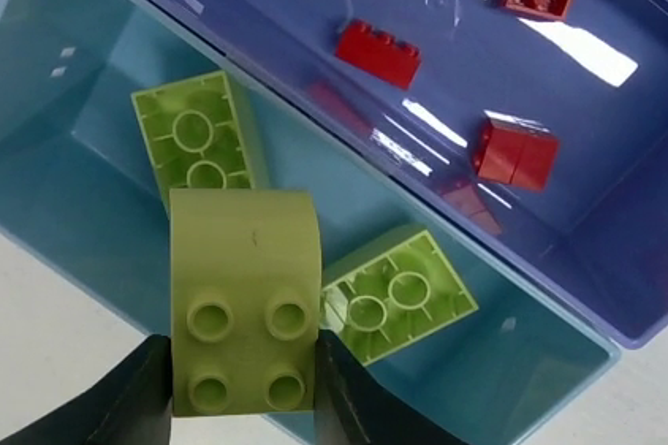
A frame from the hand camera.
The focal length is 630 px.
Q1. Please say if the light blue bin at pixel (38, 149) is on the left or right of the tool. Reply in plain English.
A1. For the light blue bin at pixel (38, 149), it's left.

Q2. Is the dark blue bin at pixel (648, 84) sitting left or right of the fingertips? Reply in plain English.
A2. My answer: right.

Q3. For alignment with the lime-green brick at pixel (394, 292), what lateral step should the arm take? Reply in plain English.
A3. Maybe 4.7 cm to the right.

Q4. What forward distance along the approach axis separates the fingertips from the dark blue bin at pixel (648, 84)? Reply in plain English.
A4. That'd be 7.7 cm.

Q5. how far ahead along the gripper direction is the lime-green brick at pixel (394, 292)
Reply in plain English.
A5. The lime-green brick at pixel (394, 292) is 4.2 cm ahead.

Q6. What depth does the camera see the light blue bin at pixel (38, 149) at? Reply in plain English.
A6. Estimated at 20.6 cm.

